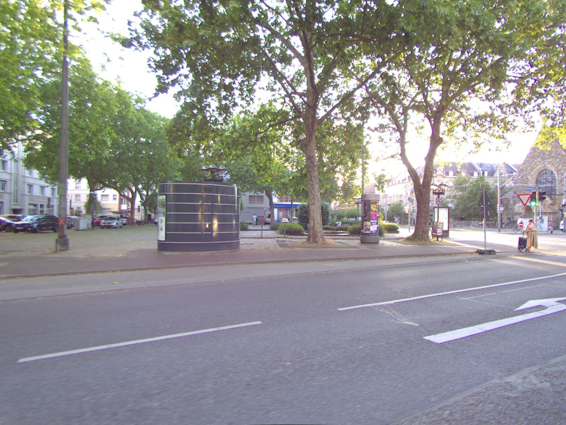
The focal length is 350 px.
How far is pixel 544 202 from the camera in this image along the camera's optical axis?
223 feet

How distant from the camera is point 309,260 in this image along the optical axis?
12.8 meters

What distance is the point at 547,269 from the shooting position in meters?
10.1

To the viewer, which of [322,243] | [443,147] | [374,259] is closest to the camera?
[374,259]

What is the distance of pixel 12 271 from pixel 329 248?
37.1ft

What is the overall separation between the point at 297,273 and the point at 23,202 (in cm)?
6632

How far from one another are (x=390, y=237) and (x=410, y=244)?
497cm

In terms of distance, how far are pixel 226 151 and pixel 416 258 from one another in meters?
16.0

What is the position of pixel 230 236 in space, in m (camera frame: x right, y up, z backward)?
(-2.17, -0.96, -14.66)

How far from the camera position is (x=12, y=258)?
11.6 metres

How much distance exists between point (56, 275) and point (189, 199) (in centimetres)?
514

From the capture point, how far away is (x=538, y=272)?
31.6 feet

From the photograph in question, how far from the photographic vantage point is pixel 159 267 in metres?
11.2

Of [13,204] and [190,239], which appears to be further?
[13,204]

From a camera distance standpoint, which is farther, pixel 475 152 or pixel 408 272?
pixel 475 152

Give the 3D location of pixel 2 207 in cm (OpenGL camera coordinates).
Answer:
(-4299, 79, -5461)

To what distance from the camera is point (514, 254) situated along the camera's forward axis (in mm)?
14702

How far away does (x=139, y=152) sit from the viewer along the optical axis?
46.6 m

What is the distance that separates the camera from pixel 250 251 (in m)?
14.3

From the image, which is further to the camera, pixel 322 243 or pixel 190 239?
pixel 322 243

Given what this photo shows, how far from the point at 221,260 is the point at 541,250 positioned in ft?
49.4

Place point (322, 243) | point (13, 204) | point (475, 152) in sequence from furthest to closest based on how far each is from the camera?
1. point (13, 204)
2. point (475, 152)
3. point (322, 243)

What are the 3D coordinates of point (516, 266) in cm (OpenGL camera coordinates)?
(749, -165, -1097)
